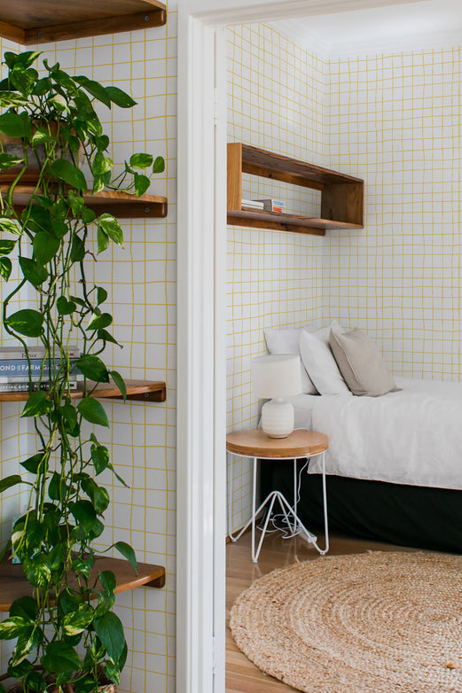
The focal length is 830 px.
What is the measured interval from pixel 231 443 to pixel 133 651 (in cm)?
150

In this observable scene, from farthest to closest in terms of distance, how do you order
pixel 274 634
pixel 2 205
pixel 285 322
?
pixel 285 322
pixel 274 634
pixel 2 205

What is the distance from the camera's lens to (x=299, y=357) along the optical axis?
424 cm

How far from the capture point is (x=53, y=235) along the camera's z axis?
1927 mm

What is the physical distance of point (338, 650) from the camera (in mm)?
2941

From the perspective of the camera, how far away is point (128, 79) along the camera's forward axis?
231cm

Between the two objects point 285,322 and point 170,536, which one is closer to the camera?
point 170,536

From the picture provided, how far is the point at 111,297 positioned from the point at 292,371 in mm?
1607

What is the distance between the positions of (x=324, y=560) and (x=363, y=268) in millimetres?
2331

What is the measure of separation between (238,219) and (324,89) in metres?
1.95

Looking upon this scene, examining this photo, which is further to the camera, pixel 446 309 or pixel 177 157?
pixel 446 309

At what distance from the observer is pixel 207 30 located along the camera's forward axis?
226 cm

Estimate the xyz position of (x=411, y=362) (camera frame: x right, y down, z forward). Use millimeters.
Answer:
(1197, 108, 5477)

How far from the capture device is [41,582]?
194 cm

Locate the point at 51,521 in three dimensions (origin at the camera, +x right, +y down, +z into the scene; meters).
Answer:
(-0.43, 0.42, 2.01)

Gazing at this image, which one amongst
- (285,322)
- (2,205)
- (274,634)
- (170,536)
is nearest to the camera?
(2,205)

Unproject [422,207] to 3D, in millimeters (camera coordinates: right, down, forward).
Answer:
(1242, -900, 5360)

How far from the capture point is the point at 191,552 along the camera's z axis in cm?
228

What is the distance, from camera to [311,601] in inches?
132

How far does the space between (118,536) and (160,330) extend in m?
0.61

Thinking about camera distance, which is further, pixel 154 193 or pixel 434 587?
pixel 434 587

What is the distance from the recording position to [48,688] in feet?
7.55

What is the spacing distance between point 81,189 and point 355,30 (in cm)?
372
